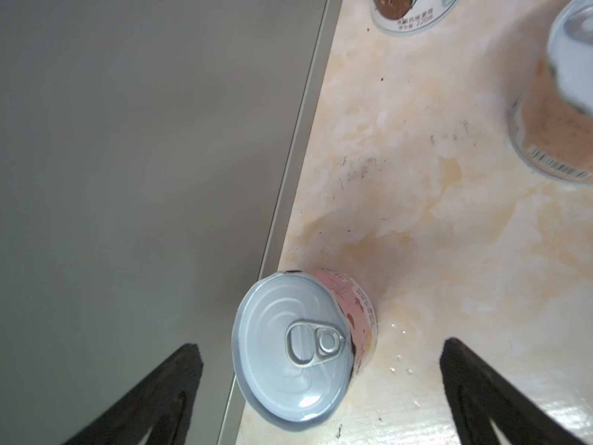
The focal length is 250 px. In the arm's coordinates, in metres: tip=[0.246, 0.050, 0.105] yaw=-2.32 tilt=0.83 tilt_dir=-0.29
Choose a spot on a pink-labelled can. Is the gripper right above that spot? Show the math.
Pink-labelled can: at (304, 337)
Going straight down, the gripper lands at: (348, 335)
Error right in the picture ~ -0.025 m
Error up in the picture ~ -0.003 m
Picture right, in the arm's axes = (cos(yaw), sin(yaw)) = (cos(-2.32), sin(-2.32)) = (-0.681, -0.732)
Picture up, in the arm's axes = (-sin(yaw), cos(yaw)) = (0.732, -0.681)
Move = error right * picture right + error up * picture up = -0.025 * (-0.681, -0.732) + (-0.003) * (0.732, -0.681) = (0.015, 0.020) m
Goal = tip + move = (0.246, 0.050) + (0.015, 0.020) = (0.261, 0.070) m
Distance to move = sqrt(0.015**2 + 0.020**2) = 0.025 m
Lined up (within 0.02 m)? 0.025 >= 0.02, so no
